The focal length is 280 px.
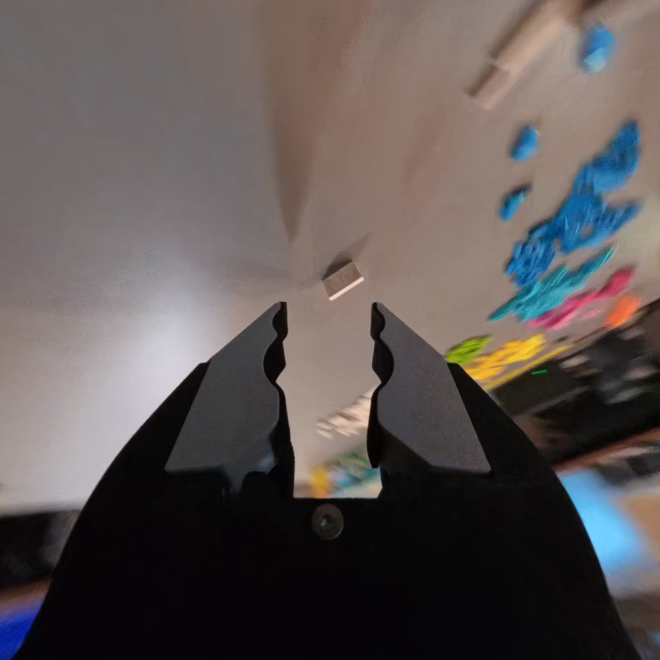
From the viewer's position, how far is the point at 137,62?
0.275ft

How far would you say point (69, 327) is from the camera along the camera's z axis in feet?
0.492

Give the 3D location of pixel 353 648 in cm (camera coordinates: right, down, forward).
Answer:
(0.3, 4.3, 3.7)

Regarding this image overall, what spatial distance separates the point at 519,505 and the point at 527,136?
0.165m

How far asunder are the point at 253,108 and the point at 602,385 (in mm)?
644

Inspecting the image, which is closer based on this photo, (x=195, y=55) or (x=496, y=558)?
(x=496, y=558)

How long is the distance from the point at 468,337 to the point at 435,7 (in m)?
0.272

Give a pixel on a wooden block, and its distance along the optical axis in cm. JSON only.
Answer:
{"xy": [342, 280], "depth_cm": 17.0}

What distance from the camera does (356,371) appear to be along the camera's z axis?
29.3cm

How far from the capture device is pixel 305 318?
0.663 ft

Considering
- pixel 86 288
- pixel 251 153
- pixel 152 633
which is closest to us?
pixel 152 633

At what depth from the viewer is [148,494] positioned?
0.058 meters

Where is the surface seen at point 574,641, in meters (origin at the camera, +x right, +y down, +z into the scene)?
(0.033, 0.043, 0.038)

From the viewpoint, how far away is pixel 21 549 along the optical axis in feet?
3.330

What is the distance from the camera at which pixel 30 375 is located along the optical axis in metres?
0.167

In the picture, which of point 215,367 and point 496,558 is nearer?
point 496,558

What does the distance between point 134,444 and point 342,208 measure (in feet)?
0.424

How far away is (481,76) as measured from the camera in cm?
11.3
